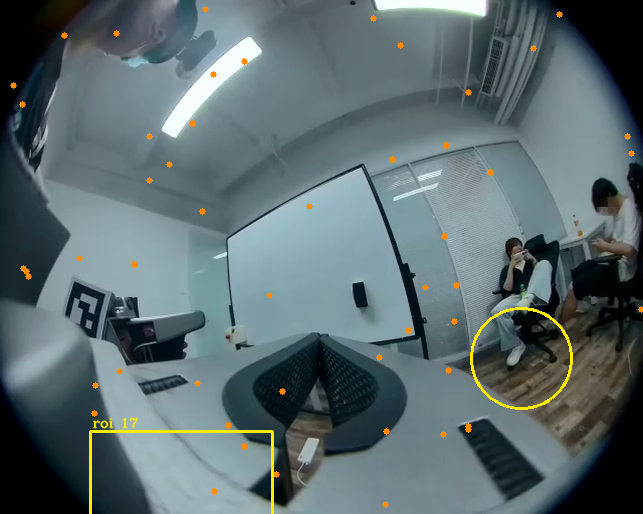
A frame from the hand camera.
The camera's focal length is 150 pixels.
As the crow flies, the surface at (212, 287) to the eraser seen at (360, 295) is 2.20 m.
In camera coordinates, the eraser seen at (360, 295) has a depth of 0.63 m.
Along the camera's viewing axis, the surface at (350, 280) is 0.67 m out.
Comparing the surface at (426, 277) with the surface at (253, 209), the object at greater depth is the surface at (253, 209).
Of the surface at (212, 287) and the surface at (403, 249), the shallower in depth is the surface at (403, 249).
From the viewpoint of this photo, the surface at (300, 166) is 2.11 m away.
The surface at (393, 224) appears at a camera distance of 1.60 m.
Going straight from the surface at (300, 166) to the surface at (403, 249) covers 1.85 m.
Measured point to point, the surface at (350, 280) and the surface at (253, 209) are 2.25 m apart.
